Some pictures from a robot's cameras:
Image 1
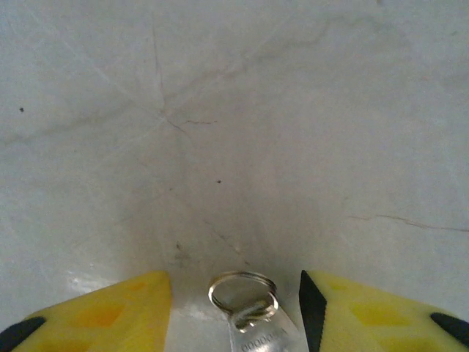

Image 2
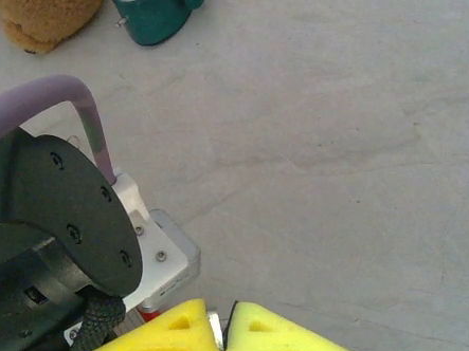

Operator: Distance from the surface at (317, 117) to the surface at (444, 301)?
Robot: Roughly 16.0 centimetres.
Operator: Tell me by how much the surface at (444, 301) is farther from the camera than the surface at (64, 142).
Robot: Roughly 11.9 centimetres.
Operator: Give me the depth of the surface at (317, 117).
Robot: Roughly 33.8 centimetres.
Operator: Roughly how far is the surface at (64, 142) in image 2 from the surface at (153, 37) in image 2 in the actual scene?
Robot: Roughly 30.5 centimetres.
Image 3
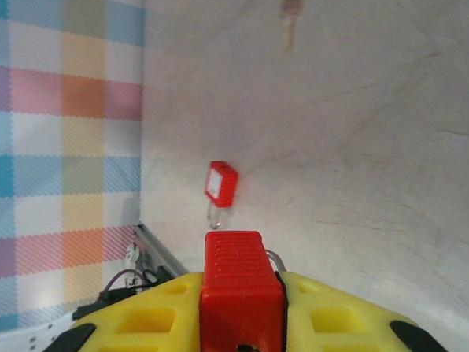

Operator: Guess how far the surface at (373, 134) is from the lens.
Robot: Roughly 21.2 centimetres.
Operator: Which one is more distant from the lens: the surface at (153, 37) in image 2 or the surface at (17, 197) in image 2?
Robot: The surface at (153, 37) in image 2.
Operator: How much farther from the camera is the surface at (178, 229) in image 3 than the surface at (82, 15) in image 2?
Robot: 9.0 centimetres.
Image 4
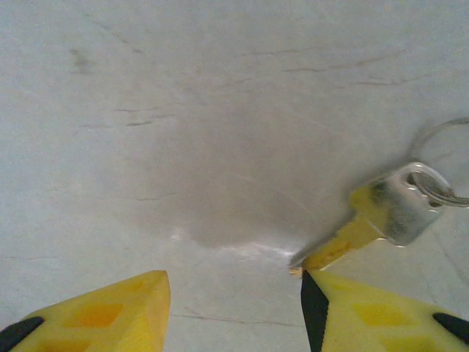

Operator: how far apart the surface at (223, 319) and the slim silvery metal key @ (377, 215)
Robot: Roughly 7.1 centimetres.
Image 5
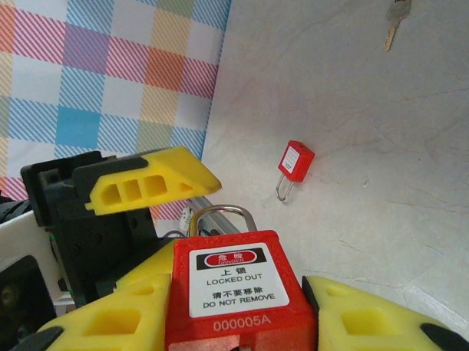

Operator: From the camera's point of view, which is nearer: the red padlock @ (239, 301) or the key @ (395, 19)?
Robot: The red padlock.
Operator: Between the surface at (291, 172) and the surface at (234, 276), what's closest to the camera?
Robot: The surface at (234, 276).
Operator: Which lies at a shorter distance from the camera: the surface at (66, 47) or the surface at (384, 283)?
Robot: The surface at (384, 283).
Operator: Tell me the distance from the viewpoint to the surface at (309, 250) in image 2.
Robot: Roughly 29.2 centimetres.
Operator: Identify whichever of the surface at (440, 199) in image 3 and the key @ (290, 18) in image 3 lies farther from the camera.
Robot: The key @ (290, 18) in image 3.
